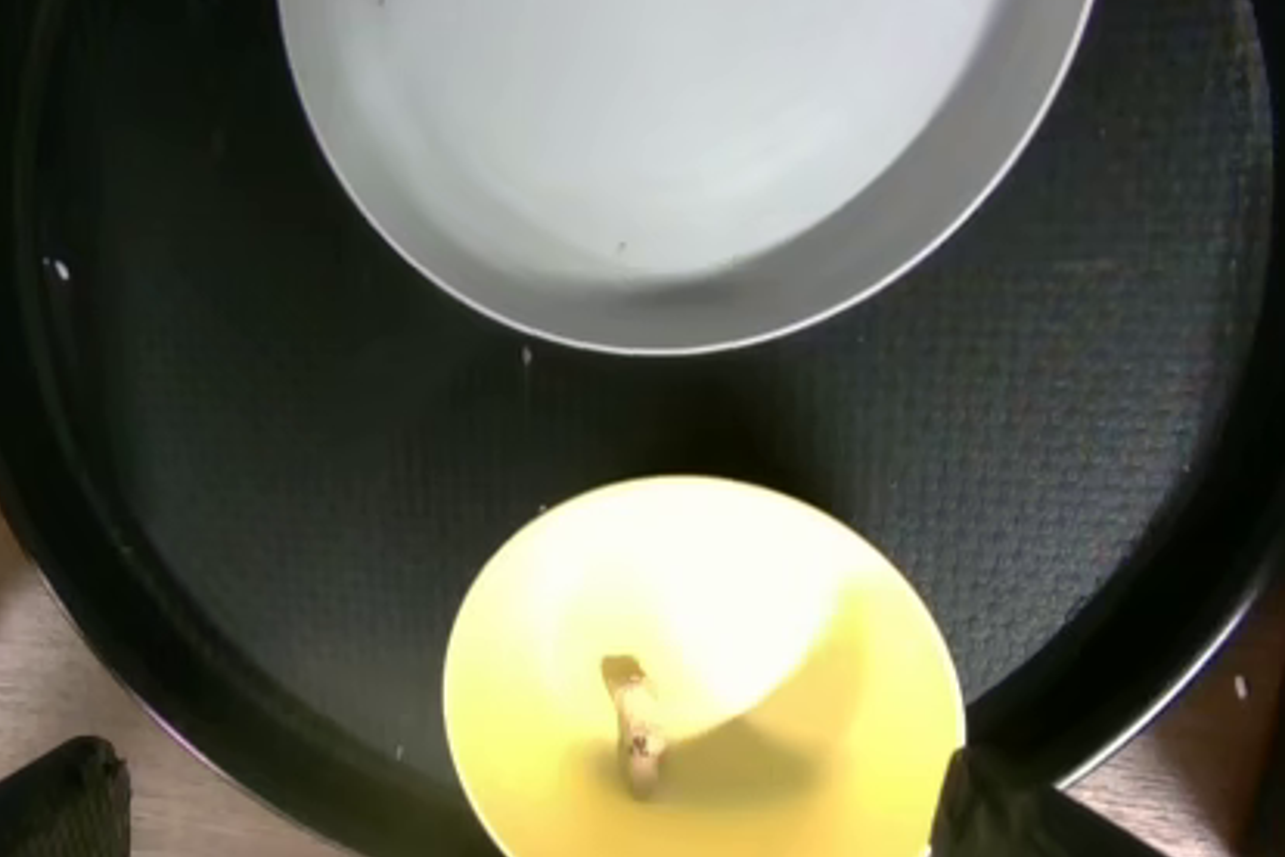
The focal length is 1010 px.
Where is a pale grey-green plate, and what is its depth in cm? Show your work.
Pixel: (690, 88)
Edge pixels: (305, 113), (1044, 113)
Size in pixels = 1044 − 305 = 739 px
Physical size ≈ 17.6 cm
Depth = focal length × physical size ÷ size in pixels = 1010 × 17.6 ÷ 739 = 24.1 cm
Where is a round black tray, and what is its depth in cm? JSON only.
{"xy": [1218, 430], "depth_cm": 23.8}
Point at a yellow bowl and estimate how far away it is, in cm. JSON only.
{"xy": [752, 805], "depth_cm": 27.0}
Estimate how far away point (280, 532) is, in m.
0.305
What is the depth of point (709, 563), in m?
0.268
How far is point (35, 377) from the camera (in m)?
0.310
